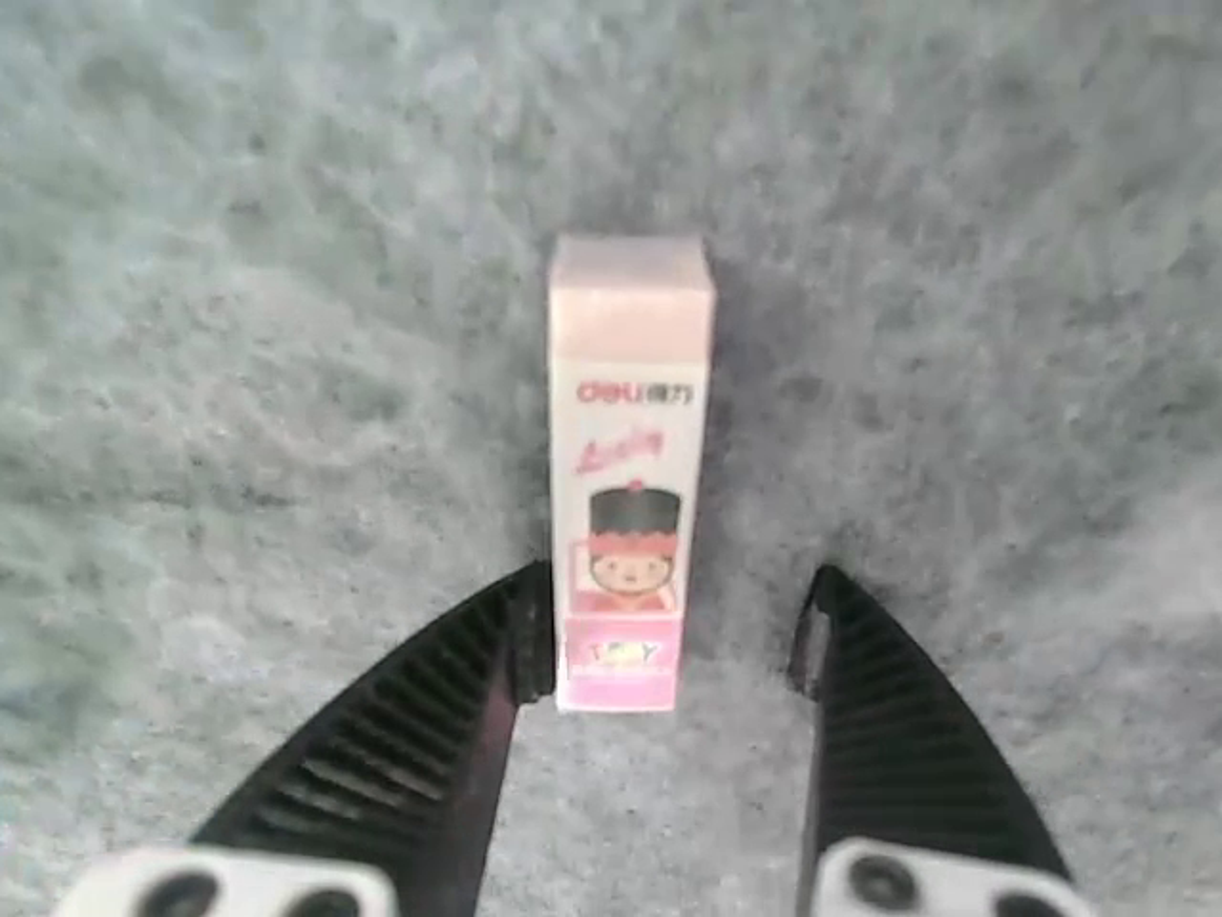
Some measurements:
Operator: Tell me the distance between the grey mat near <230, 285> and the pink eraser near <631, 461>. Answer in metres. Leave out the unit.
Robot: 0.051
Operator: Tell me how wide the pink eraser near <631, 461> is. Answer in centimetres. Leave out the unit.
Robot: 1.5
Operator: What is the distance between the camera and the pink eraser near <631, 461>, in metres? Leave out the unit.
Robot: 0.089
